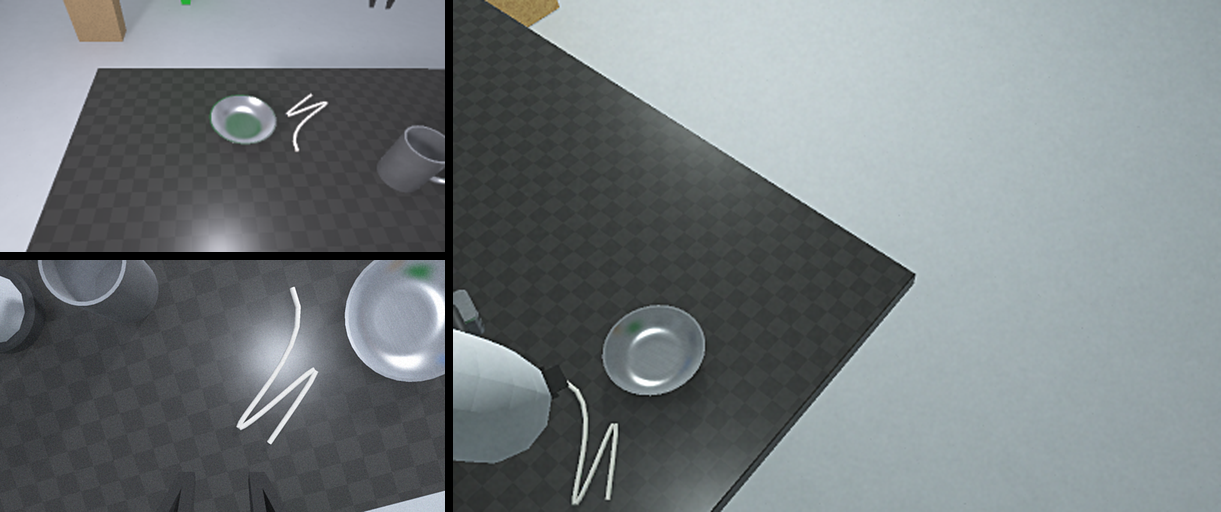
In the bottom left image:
**Along the approach vector, what's the offset from the TCP to the bowl near (399, 318)? Tell me briefly.**
8.5 inches along the approach axis.

**From the wrist camera view, is the bowl near (399, 318) on the gripper's left side?**
no

**how far the mug near (98, 280) from gripper fingers
Tell me briefly.**
It's 11.3 inches.

